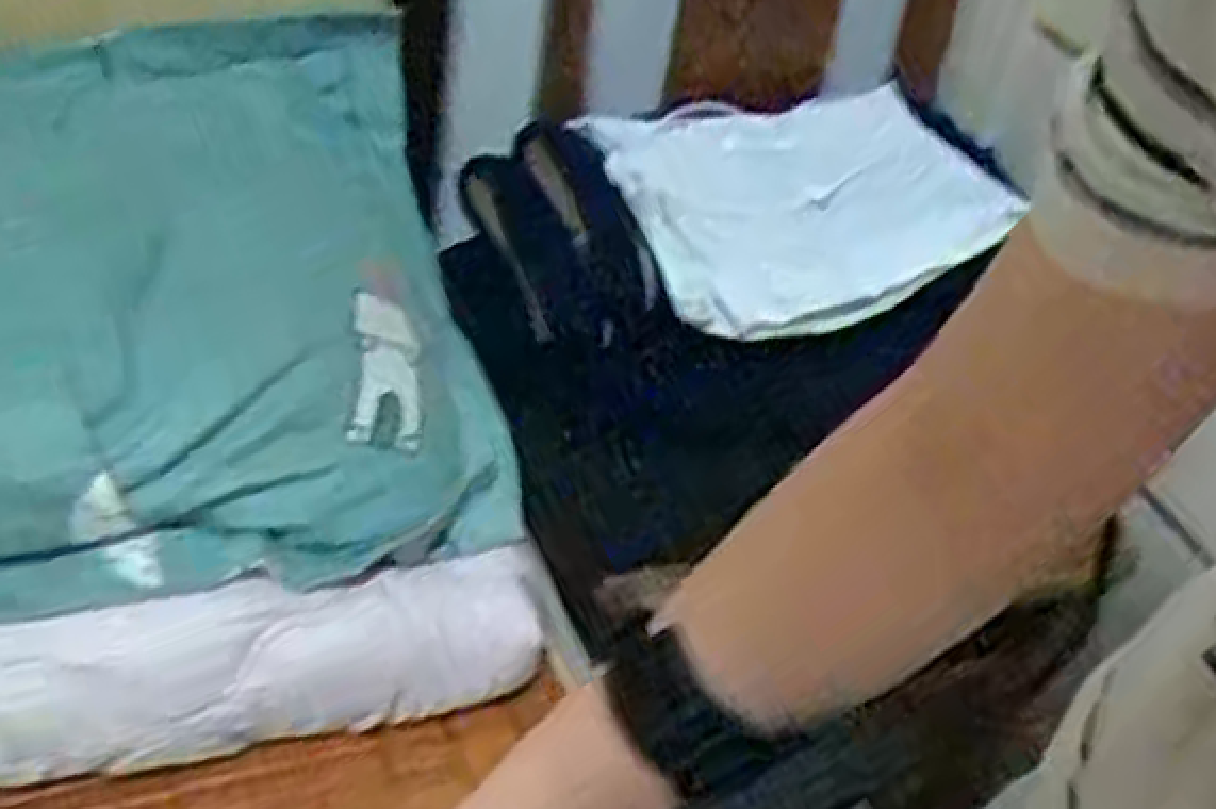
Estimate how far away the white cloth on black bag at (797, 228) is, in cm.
102.4
